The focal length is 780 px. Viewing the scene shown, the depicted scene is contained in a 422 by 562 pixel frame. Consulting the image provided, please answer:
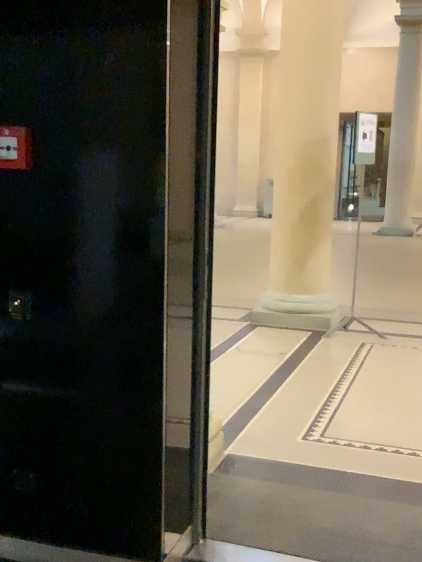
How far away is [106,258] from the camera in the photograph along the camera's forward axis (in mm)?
2500

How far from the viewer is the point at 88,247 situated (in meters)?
2.51

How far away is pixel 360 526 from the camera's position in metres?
3.06

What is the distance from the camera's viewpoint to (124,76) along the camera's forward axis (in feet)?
7.79

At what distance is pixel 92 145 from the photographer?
244cm

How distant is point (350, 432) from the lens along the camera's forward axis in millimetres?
4122

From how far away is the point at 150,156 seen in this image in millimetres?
2383

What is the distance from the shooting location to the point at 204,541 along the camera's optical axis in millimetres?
2904

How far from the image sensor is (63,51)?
242 cm

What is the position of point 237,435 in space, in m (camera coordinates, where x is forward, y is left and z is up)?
(4.03, -0.14, -0.81)

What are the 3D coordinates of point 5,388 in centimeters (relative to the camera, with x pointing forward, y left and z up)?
(267, 71, -37)

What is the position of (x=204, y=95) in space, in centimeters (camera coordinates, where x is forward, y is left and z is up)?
(264, 2, 63)
